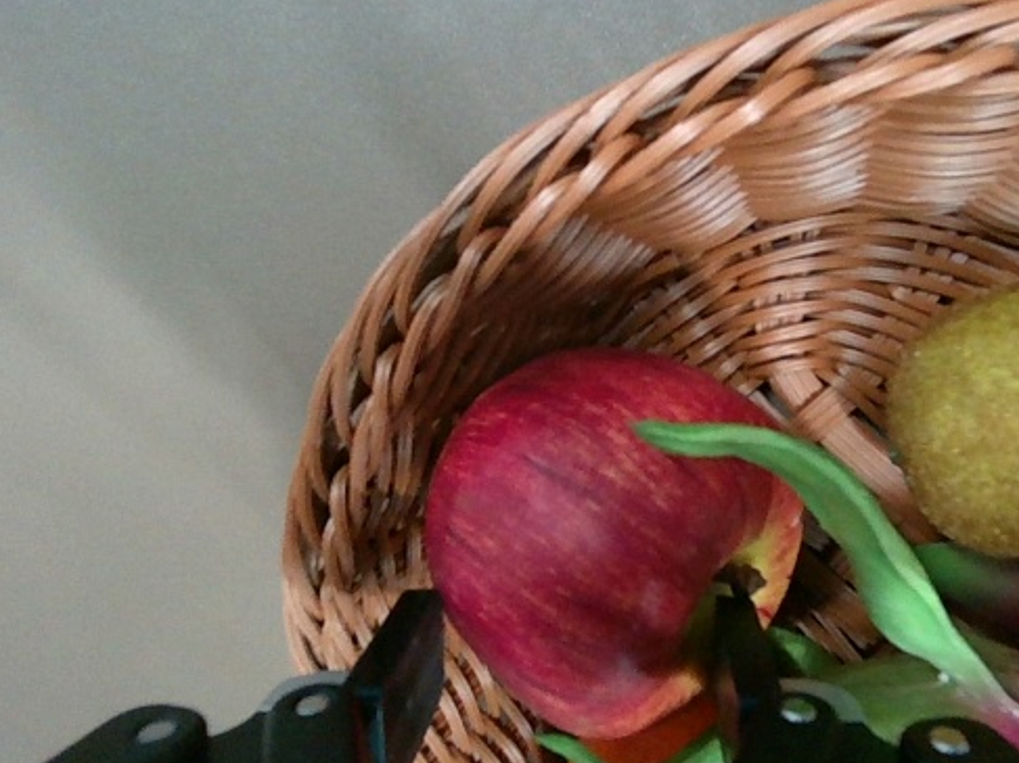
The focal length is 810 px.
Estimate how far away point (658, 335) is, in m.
0.19
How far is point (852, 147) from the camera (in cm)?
14.5
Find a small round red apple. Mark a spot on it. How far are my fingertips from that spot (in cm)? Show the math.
Where the fingertips would meet: pixel (577, 666), depth ~ 16.4 cm
Small round red apple: pixel (591, 552), depth ~ 12.9 cm
Forward = object depth - fingertip depth = 12.9 - 16.4 = -3.5 cm
Right of the fingertips ~ 0.4 cm
Down from the fingertips ~ -3.2 cm
Distance = sqrt(forward**2 + right**2 + down**2) = sqrt((-3.5)**2 + 0.4**2 + (-3.2)**2) = 4.8 cm
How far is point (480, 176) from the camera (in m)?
0.13
